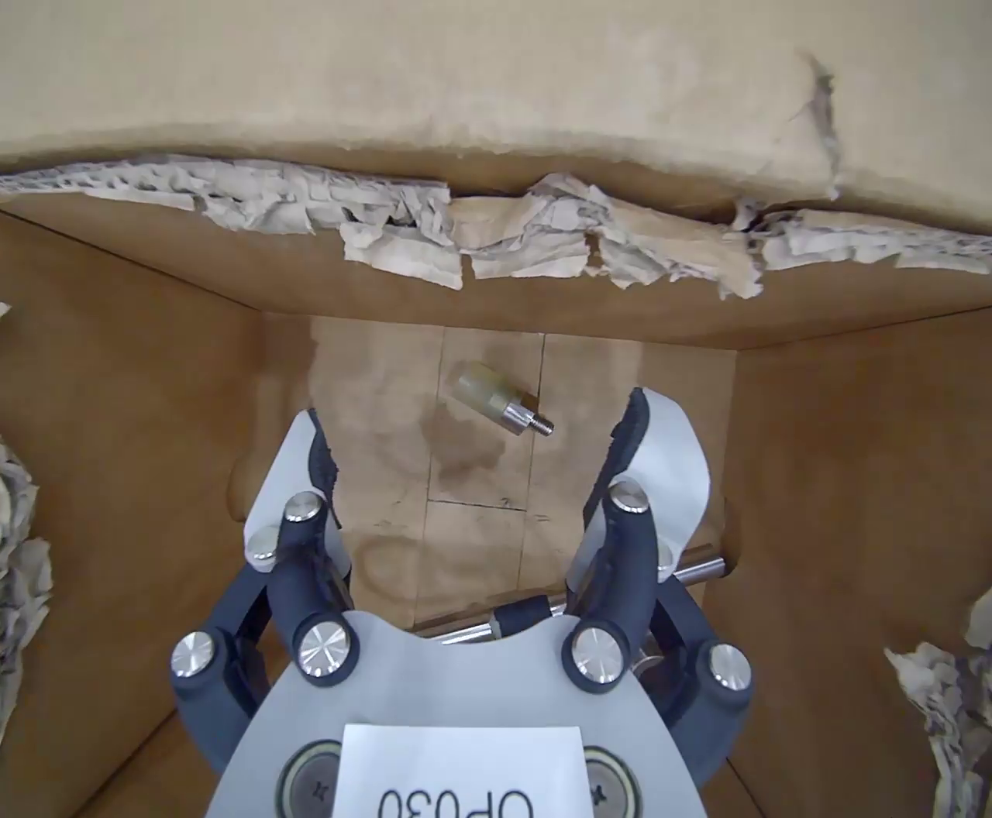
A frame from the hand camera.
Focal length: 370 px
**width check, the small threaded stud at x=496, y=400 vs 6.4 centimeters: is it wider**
No

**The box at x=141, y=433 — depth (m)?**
0.145 meters

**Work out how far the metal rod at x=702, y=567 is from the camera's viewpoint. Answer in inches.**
8.2 inches

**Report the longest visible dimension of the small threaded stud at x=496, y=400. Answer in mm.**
70 millimeters

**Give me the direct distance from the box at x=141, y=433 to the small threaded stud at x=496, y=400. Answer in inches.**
6.3 inches

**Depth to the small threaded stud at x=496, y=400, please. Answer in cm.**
21.1 centimeters

